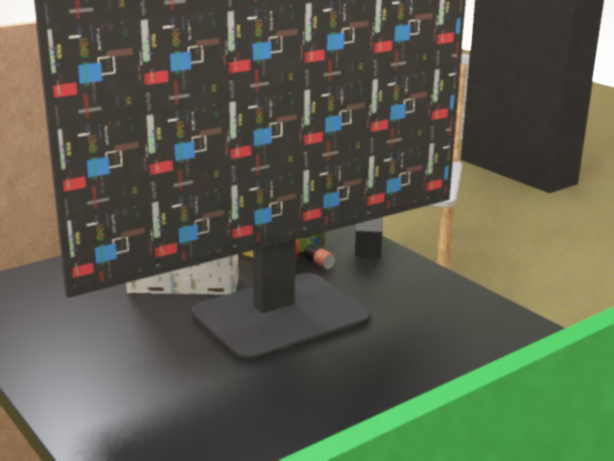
- How long would a straight line from the battery at [319, 255] to the spot at [281, 317] be? Roughly is fine.
- 19 cm
- How long would a straight line from the spot at [334, 262] to the monitor at [243, 141] be? Roughly is fine.
- 36 cm
- How long would a straight line from the spot at [106, 457] to the box at [368, 238] be? Roughly is fine.
- 62 cm
- How long would a straight line from the spot at [137, 105] to the spot at [175, 254] be? Roughly is fine.
- 21 cm
- How long would a straight line from the spot at [66, 210] to the spot at [364, 29] be? Roughly is fine.
- 46 cm
- Camera distance of the monitor at [243, 141]? Roughly is fine.
- 115 cm
- Tell me which of the box at [368, 238] and the spot at [137, 105] is more distant from the lens.
- the box at [368, 238]
